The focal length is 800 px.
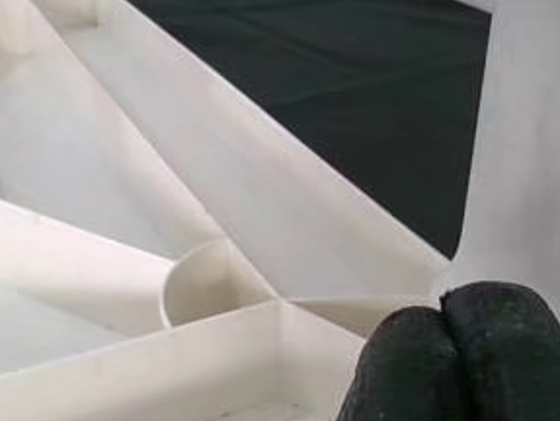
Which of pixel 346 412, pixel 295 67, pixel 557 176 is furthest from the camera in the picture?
pixel 295 67

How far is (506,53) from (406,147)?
0.705 feet

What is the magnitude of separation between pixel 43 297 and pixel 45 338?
0.019 metres

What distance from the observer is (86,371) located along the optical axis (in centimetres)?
16.5

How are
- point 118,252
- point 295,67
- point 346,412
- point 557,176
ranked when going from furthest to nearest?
1. point 295,67
2. point 118,252
3. point 557,176
4. point 346,412

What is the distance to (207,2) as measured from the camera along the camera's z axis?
604 mm

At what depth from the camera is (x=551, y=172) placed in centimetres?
15.6

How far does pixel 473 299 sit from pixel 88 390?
0.101m

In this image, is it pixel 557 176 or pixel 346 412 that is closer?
pixel 346 412

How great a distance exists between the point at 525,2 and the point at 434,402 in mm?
93

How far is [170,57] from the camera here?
39.6cm

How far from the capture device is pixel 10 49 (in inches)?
16.84

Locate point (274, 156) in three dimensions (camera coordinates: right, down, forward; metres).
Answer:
(-0.001, -0.019, 0.291)

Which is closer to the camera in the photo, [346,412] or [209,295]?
[346,412]

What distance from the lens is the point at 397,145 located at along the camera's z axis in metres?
0.367

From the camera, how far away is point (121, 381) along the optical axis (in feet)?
0.553

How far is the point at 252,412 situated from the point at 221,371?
0.47 inches

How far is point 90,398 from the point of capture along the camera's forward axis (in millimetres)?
167

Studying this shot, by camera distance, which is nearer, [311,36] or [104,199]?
[104,199]

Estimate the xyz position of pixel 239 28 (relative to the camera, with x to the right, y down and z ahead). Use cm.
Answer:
(-2.5, -11.9, 54.5)

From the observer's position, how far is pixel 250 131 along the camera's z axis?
0.309 meters

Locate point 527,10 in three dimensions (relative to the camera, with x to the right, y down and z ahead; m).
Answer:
(0.044, -0.035, 0.140)

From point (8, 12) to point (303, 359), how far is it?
32.3 cm
